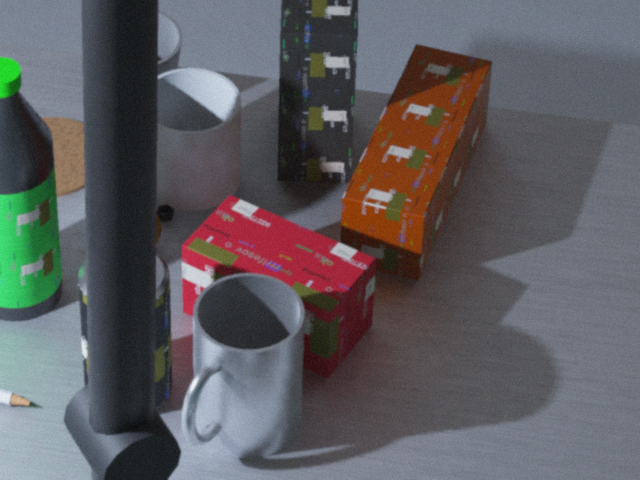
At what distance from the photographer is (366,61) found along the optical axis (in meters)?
3.257

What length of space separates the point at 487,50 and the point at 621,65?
0.599 feet

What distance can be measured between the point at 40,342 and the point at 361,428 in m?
0.259

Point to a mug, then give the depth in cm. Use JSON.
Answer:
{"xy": [245, 382], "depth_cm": 171.4}

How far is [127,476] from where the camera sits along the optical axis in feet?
5.188

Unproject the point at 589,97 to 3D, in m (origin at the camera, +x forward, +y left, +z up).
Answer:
(3.215, -0.360, 0.190)

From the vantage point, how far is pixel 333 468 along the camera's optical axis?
176.5 cm

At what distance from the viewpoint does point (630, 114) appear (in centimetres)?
319.2

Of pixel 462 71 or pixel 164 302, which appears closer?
pixel 164 302

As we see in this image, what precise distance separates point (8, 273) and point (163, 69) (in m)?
0.243

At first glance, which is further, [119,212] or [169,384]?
[169,384]

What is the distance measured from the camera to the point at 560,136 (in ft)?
6.690

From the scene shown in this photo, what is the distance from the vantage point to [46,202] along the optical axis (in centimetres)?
179.9

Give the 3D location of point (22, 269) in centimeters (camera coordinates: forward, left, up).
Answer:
(182.7, 22.6, -2.2)

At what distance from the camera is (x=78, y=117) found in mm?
2040

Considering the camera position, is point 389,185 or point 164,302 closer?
point 164,302

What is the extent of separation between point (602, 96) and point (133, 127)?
1.892m

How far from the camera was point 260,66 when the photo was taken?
324.3 cm
